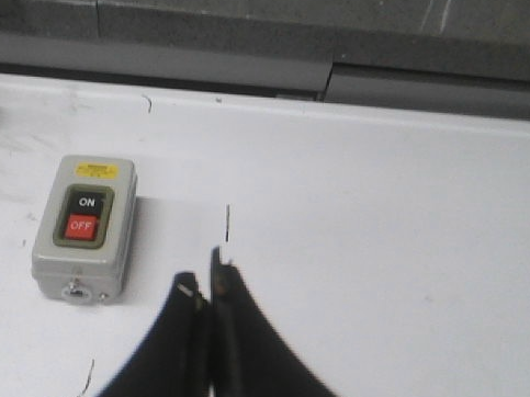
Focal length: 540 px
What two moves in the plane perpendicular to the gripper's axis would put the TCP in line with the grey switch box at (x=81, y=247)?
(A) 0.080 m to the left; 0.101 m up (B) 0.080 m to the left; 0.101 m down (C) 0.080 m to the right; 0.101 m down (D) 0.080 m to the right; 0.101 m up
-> B
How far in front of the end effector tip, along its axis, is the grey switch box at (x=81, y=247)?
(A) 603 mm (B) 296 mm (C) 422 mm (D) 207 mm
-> D
